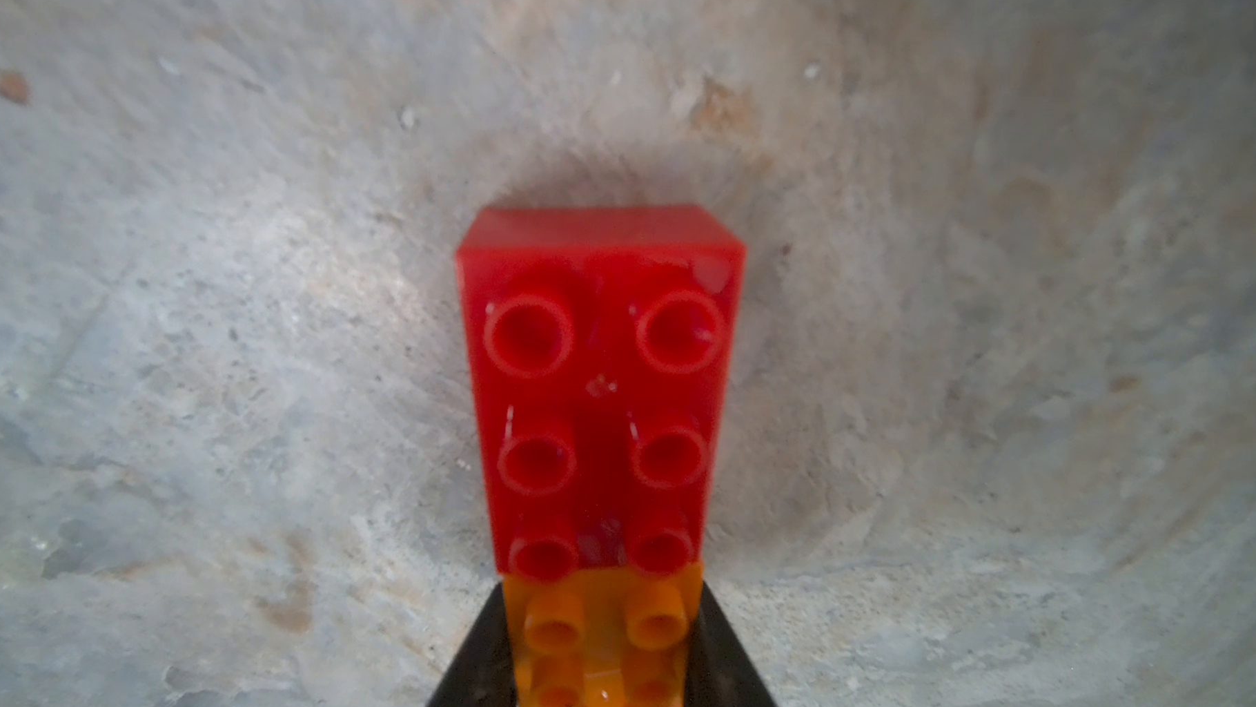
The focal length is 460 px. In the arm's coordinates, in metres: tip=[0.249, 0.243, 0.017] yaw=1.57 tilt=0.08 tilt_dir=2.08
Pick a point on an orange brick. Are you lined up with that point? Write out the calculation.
Orange brick: at (604, 636)
Spot straight below the gripper: (594, 600)
Gap right in the image ≈ 0.000 m
Gap up in the image ≈ 0.013 m, ignoring height (the point only appears below the landing spot because of the viewpoint)
Image right, in the arm's axes = (cos(yaw), sin(yaw)) = (cos(1.57), sin(1.57)) = (0.001, 1.000)
Image up, in the arm's axes = (-sin(yaw), cos(yaw)) = (-1.000, 0.001)
Move = gap right · image right + gap up · image up = 0.000 · (0.001, 1.000) + 0.013 · (-1.000, 0.001) = (-0.013, 0.000) m
Target = tip + move = (0.249, 0.243) + (-0.013, 0.000) = (0.236, 0.243) m
Length of the move = √((-0.013)² + 0.000²) = 0.013 m
Lined up (within 0.02 m)? 0.013 < 0.02, so yes
